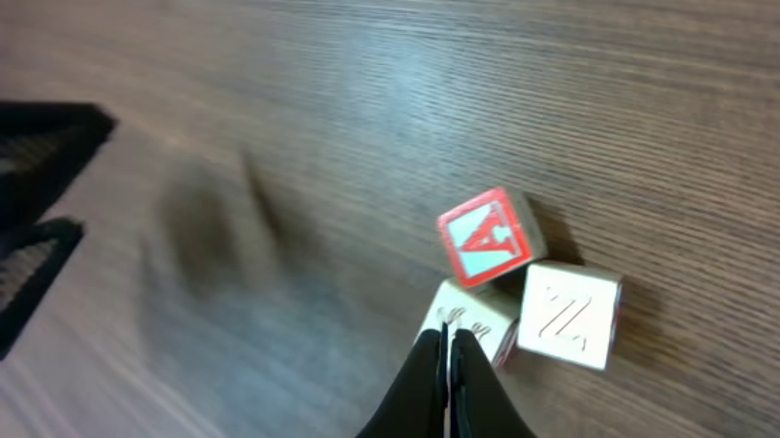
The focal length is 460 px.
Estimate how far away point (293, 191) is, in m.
0.25
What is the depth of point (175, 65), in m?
0.30
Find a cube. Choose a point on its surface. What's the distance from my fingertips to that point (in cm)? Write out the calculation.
Where the fingertips would meet: pixel (446, 350), depth ≈ 9.5 cm
Cube: pixel (570, 304), depth ≈ 15.5 cm
Forward = object depth − fingertip depth = 15.5 − 9.5 = 6.0 cm
Right of the fingertips ≈ 4.2 cm
Down from the fingertips ≈ 0.7 cm
Straight-line distance = √(forward² + right² + down²) = √(6.0² + 4.2² + 0.7²) = 7.4 cm
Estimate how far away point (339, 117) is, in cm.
24.0
